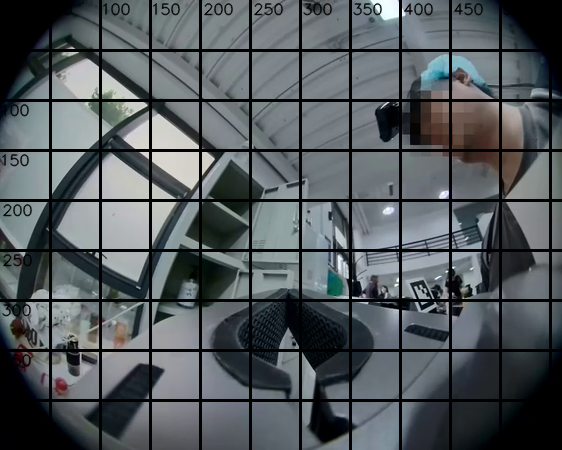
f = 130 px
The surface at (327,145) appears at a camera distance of 1.42 m.
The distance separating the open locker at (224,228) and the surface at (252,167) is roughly 0.87 m.
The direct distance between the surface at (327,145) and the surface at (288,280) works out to 1.62 m.
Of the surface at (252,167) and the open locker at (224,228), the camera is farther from the surface at (252,167).
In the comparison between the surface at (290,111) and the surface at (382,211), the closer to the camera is the surface at (290,111).
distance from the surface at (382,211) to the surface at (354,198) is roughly 1.53 m
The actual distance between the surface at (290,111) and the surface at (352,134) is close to 0.74 m.
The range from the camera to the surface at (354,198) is 4.42 m.
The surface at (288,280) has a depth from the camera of 0.36 m.
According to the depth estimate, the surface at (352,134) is 1.24 m from the camera.
